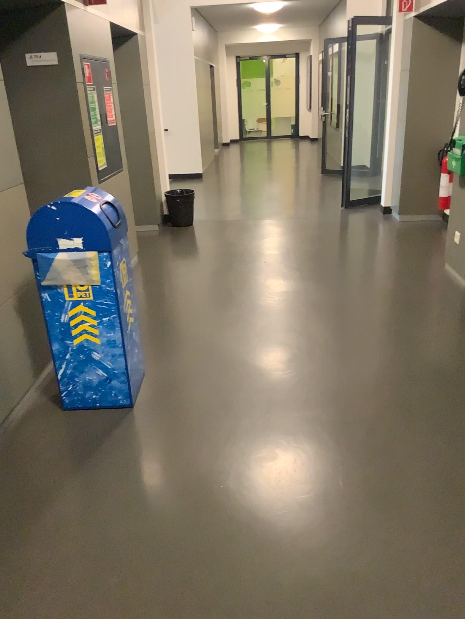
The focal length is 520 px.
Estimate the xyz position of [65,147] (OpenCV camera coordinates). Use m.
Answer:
(-1.21, -1.14, 3.76)

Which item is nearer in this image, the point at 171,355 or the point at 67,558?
the point at 67,558

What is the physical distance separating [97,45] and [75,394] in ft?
8.59

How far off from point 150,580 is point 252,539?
1.23 feet

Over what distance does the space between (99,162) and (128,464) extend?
2.67m

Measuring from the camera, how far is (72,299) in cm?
241

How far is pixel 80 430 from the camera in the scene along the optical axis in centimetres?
250

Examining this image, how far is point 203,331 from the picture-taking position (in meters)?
3.50

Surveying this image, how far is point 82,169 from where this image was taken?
3842mm

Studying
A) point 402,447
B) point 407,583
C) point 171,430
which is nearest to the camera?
point 407,583

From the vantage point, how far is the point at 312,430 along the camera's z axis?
2420 mm

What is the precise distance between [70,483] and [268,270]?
2.82 m

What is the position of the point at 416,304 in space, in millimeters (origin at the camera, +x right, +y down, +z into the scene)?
(1340, 14, 3729)

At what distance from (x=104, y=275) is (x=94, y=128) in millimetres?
1908

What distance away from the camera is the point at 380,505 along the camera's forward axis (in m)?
1.96

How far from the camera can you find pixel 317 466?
218cm

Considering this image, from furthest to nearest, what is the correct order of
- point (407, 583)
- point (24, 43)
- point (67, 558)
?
point (24, 43)
point (67, 558)
point (407, 583)

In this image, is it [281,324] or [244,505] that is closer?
[244,505]

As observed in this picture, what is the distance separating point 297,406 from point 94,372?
3.41 feet

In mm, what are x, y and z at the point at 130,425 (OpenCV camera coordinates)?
(-494, 604, 2527)

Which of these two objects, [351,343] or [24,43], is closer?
[351,343]

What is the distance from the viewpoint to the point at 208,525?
1911 millimetres

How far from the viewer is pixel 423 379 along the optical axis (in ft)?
9.21
